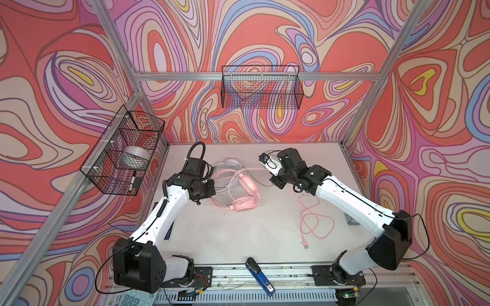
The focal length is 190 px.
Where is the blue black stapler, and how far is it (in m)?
(266, 284), 0.693 m
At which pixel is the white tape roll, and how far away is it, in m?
(131, 156), 0.711 m
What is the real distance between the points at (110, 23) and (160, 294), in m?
1.074
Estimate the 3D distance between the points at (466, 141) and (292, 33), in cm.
73.3
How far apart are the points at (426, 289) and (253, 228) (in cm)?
69.5
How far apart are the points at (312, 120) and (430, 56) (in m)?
0.560
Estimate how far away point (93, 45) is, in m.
0.695
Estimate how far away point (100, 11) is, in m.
0.708
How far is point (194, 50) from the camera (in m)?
0.859
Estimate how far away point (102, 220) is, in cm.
72.2
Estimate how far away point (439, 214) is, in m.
0.655
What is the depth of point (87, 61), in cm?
66.7
